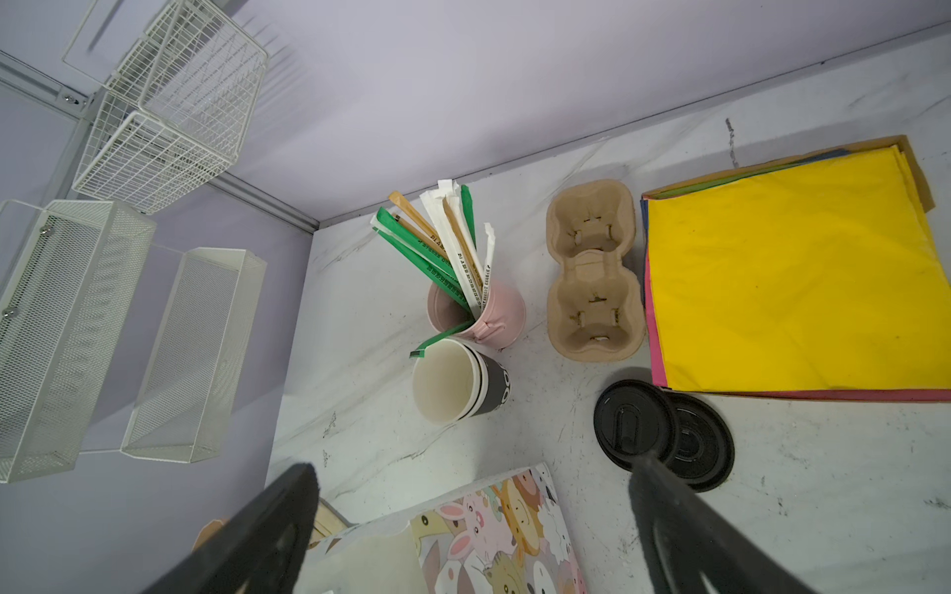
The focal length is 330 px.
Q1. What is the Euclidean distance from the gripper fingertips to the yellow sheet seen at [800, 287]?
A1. Something like 0.364 m.

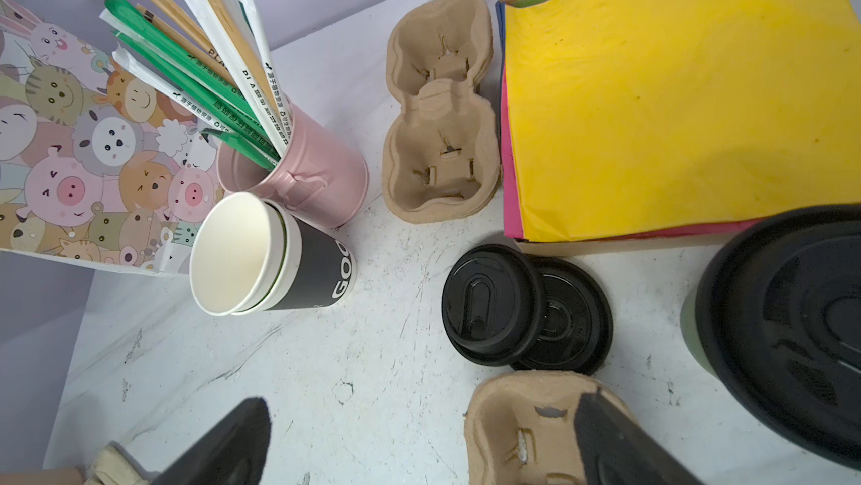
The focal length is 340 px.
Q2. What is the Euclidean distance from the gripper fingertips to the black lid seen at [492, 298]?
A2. Something like 0.171 m.

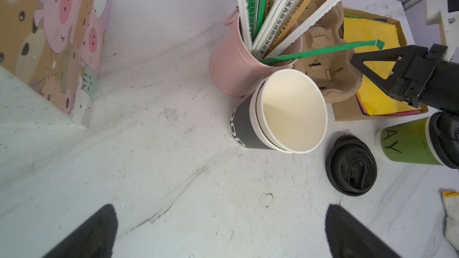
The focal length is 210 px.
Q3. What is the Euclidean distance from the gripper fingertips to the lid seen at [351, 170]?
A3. Something like 0.352 m.

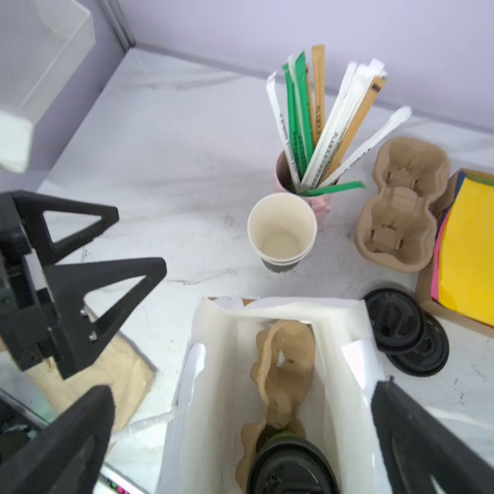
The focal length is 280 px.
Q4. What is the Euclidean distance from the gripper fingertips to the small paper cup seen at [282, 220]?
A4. Something like 0.334 m.

